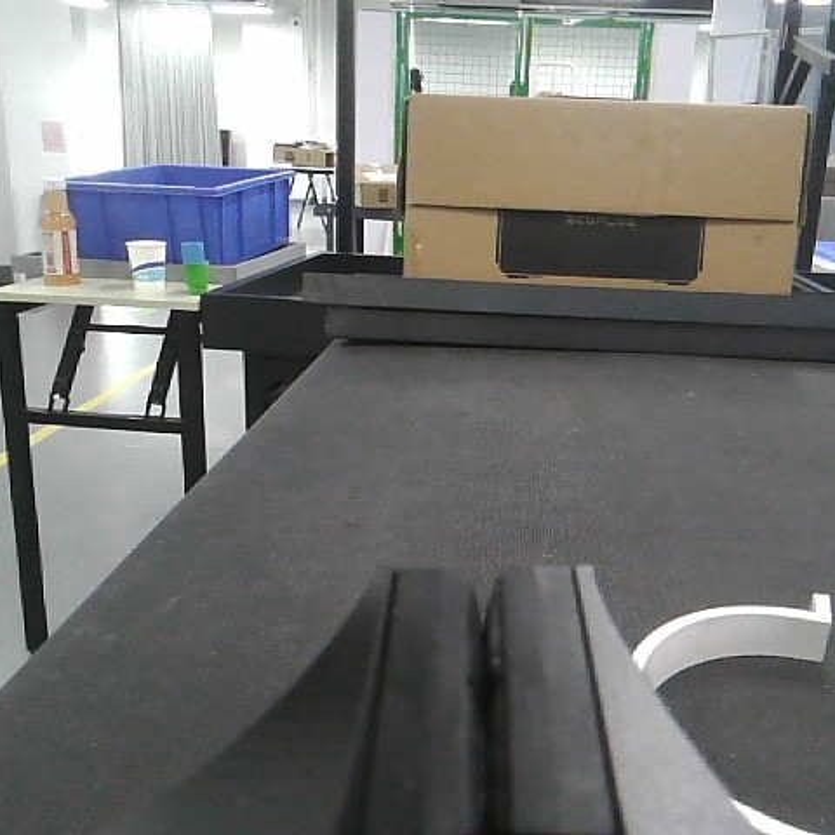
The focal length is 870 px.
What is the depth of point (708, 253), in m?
1.022
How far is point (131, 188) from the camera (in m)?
1.585
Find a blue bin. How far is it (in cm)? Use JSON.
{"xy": [233, 209], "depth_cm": 163.9}
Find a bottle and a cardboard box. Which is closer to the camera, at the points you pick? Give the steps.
Bottle: pixel (56, 221), depth ≈ 151.0 cm
Cardboard box: pixel (581, 192), depth ≈ 101.0 cm
Compare the depths: 101.0 < 151.0
Closer to the camera: cardboard box
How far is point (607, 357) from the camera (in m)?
1.003
